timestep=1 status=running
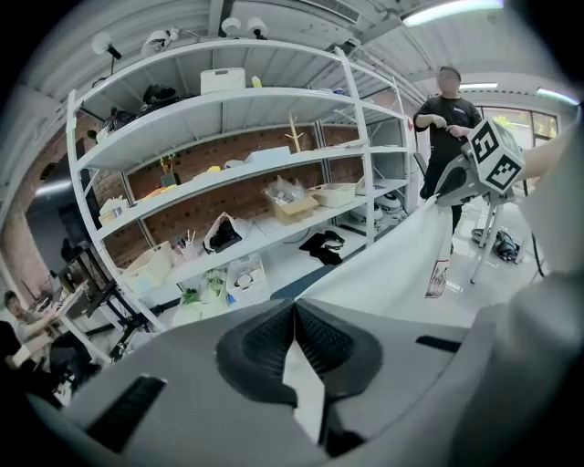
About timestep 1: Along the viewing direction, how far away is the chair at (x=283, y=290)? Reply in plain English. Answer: Its depth is about 655 mm.
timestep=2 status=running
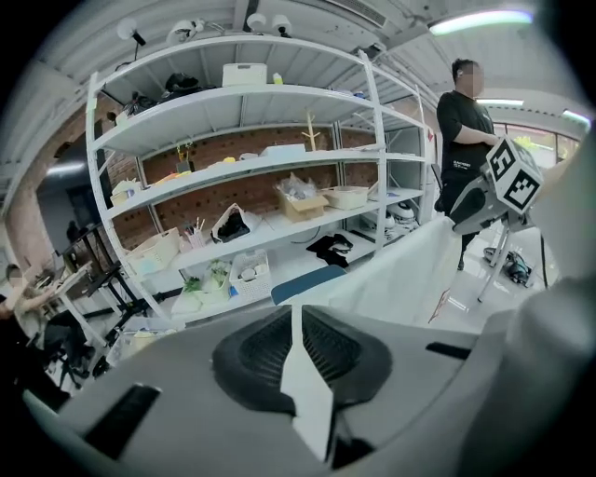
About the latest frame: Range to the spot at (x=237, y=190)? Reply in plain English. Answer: It's roughly 1231 mm from the lens.
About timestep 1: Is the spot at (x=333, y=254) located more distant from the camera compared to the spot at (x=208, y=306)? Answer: Yes
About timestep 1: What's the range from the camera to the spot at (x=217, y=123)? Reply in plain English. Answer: Roughly 772 mm.
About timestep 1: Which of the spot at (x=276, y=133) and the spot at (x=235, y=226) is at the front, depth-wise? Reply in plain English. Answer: The spot at (x=235, y=226), it seems.
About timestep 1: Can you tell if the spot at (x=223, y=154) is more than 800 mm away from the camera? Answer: Yes
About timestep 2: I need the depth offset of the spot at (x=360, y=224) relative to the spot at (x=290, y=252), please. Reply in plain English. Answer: Roughly 233 mm farther from the camera.
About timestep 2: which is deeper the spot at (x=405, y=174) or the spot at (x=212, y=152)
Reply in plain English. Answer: The spot at (x=405, y=174) is further.
